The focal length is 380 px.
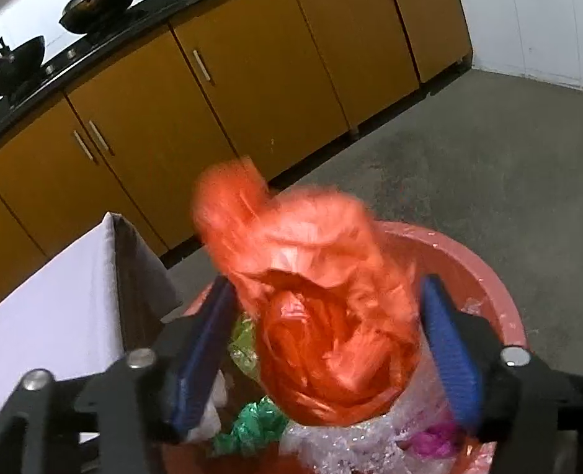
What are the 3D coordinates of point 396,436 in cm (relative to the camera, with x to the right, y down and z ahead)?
(6.2, 12.8, 21.1)

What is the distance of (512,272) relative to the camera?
0.73 meters

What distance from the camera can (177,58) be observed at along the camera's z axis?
1005mm

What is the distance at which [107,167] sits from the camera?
1068 millimetres

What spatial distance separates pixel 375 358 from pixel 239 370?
0.25 m

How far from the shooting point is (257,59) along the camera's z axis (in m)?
1.10

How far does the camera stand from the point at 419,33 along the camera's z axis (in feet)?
4.15

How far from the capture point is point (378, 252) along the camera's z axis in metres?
0.12

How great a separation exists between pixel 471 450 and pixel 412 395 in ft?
0.17

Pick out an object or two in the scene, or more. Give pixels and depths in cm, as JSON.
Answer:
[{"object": "bin", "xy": [492, 288], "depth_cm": 22.2}, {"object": "blurred orange plastic bag", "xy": [325, 313], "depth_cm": 11.6}]

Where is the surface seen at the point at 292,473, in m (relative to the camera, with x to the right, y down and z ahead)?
(-0.004, 0.187, 0.259)

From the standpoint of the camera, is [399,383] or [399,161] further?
[399,161]

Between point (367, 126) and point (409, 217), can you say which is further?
point (367, 126)

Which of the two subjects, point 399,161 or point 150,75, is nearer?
point 150,75

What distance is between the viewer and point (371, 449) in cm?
22.2

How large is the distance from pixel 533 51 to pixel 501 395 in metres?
1.56

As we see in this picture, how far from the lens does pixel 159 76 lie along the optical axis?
1010mm

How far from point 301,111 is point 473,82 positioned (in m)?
0.79
